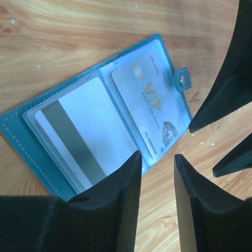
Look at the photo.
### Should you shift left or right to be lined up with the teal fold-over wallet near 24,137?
Left, as far as I can tell.

